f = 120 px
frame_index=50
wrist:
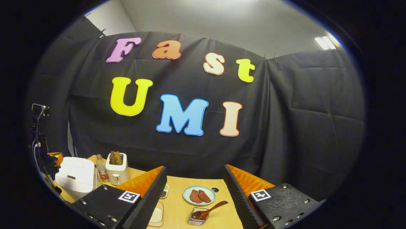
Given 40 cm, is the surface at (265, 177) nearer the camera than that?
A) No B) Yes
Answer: A)
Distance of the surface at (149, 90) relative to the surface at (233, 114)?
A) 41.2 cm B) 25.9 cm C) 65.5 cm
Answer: C)
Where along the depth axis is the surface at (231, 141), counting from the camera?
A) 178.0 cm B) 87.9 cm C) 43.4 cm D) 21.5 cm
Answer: B)
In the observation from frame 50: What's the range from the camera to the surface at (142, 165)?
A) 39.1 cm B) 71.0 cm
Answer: B)
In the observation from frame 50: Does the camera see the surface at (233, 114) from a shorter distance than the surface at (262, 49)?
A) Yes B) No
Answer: A)
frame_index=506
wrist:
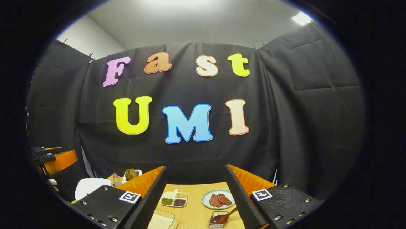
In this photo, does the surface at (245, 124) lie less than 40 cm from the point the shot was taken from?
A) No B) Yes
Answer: A)
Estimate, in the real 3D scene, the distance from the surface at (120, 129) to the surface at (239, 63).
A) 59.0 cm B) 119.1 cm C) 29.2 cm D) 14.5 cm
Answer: B)
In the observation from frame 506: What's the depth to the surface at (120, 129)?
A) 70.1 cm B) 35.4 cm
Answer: A)
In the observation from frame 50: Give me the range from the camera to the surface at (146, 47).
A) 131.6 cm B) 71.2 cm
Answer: B)
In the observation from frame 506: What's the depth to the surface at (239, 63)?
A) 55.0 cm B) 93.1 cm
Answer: B)
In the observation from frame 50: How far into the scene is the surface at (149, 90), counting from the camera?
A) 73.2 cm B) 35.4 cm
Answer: A)
